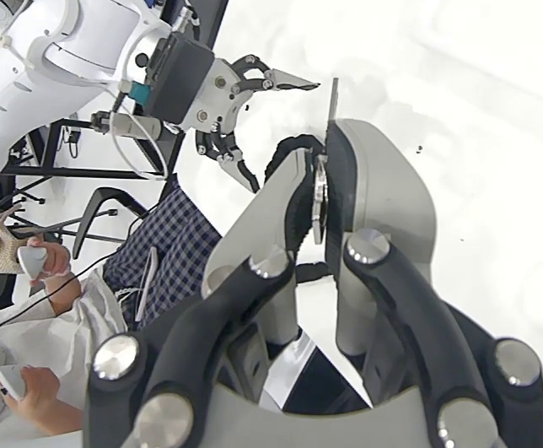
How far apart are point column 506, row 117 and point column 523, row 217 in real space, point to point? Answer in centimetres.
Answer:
It comes to 9.7 centimetres.
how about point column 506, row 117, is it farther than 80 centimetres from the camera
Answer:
nope
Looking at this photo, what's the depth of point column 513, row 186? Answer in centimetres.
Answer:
It's roughly 35.2 centimetres from the lens.
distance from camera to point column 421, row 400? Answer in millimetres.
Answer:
It's about 66 millimetres away.
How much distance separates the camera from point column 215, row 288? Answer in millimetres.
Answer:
About 89 millimetres from the camera.
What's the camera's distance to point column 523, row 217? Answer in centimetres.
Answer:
Close to 34.9 centimetres.
